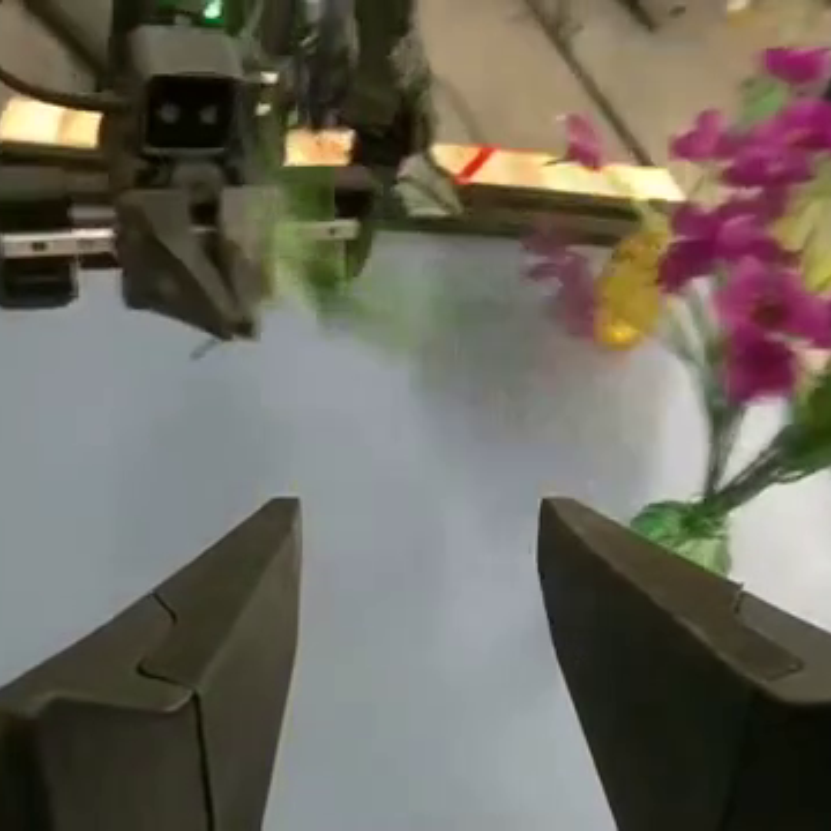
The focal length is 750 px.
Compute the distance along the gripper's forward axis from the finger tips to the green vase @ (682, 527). ~303 millimeters.
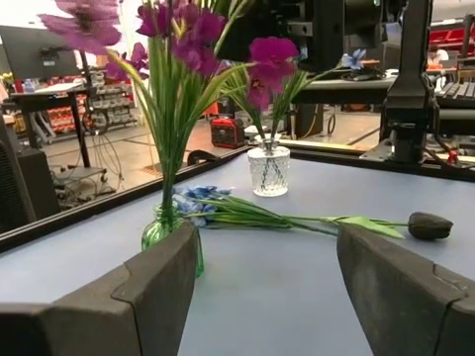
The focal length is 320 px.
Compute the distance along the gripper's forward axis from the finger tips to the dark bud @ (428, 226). ~240 millimeters.
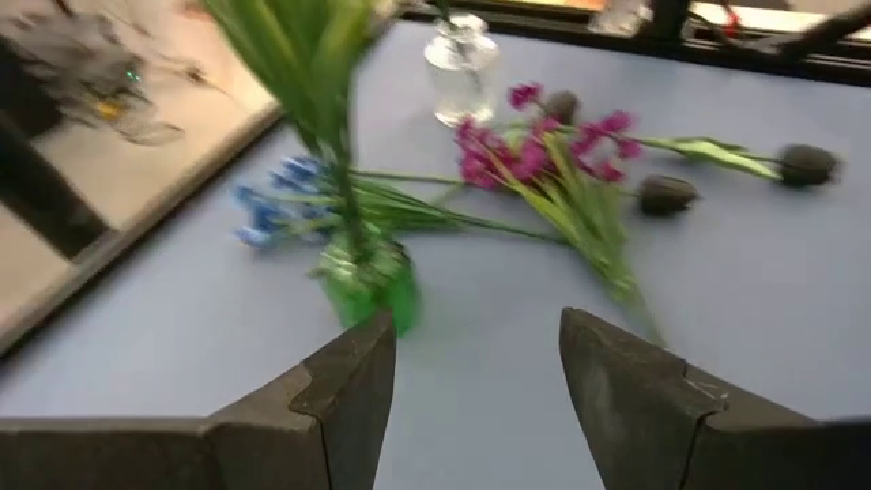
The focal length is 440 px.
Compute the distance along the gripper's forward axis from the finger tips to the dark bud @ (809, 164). ~279 millimeters.
